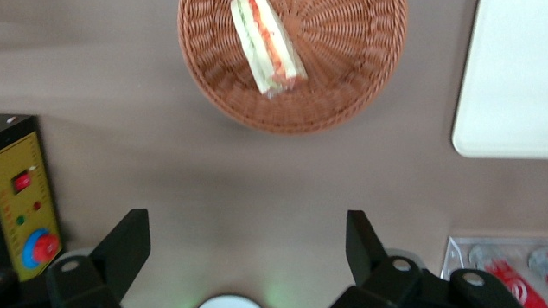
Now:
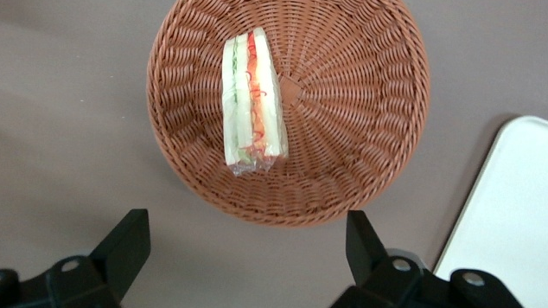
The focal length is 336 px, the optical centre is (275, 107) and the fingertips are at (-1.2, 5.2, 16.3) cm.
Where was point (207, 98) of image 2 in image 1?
[231, 52]
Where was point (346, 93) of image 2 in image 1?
[338, 12]
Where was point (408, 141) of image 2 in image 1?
[397, 34]
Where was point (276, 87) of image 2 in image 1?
[280, 26]
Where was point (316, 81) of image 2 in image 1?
[311, 10]
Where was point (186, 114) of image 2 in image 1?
[219, 69]
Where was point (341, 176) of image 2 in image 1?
[354, 79]
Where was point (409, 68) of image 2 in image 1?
out of view
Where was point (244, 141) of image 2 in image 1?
[268, 72]
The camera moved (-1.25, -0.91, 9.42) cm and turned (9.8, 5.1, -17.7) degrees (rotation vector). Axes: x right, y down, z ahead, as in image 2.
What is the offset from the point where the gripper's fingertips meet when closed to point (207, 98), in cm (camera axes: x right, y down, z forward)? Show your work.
Match in image 1: (231, 52)
Lens distortion: small
With the camera's turn undone = (231, 52) rotated by (-9.8, -5.1, 17.7) degrees = (212, 93)
Parallax in x = 212 - 207 = 5 px, too small to triangulate
Depth ≈ 39.2 cm
Right of the camera = (x - centre x) · depth / focal length = (207 - 275) · 39.2 / 336 = -7.9 cm
Down from the camera = (y - centre y) · depth / focal length = (98 - 107) · 39.2 / 336 = -1.1 cm
From the fingertips = (right, down, depth) - fingertips = (-7.9, -1.1, 39.2) - (-1.2, 5.2, 16.3) = (-6.7, -6.3, 22.9) cm
Would the fingertips close on that exact spot? no
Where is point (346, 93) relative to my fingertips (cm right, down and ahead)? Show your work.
Match in image 1: (338, 12)
Lens distortion: small
With the camera's turn undone = (338, 12) rotated by (-9.8, -5.1, 17.7) degrees = (323, 90)
Parallax in x = 323 - 346 = -23 px
Pixels from centre = 323 - 275 = 48 px
Depth = (focal length · move right - pixels from centre · move ahead) / parallax = (336 · (-1.25) - 48 · 9.42) / (-23) = (-420 - 452.16) / (-23) = -872.16 / (-23) = 37.9 cm
Right of the camera = (x - centre x) · depth / focal length = (346 - 275) · 37.9 / 336 = 8.0 cm
Down from the camera = (y - centre y) · depth / focal length = (93 - 107) · 37.9 / 336 = -1.6 cm
From the fingertips = (right, down, depth) - fingertips = (8.0, -1.6, 37.9) - (-1.2, 5.2, 16.3) = (9.2, -6.8, 21.6) cm
Would the fingertips close on that exact spot? no
